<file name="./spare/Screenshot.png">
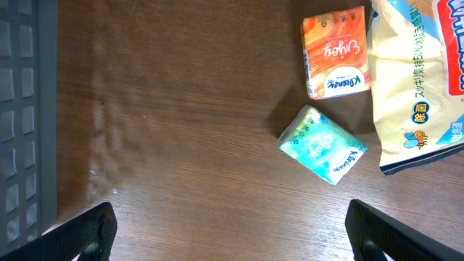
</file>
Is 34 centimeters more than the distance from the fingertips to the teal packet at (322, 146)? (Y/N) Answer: Y
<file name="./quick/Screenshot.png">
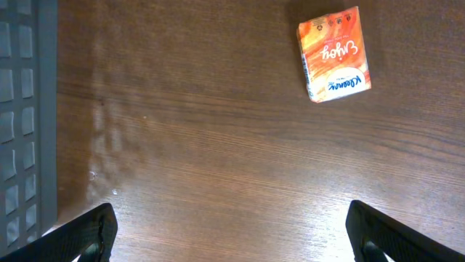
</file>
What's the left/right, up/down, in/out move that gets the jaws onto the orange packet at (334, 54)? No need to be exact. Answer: 9 centimeters to the right, then 4 centimeters up, then 15 centimeters forward
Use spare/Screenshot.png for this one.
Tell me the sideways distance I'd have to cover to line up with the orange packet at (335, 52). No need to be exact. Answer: 9 centimeters to the right
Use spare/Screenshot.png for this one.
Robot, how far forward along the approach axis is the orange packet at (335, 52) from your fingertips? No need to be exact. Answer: 15 centimeters
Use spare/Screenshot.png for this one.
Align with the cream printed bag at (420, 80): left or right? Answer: Right
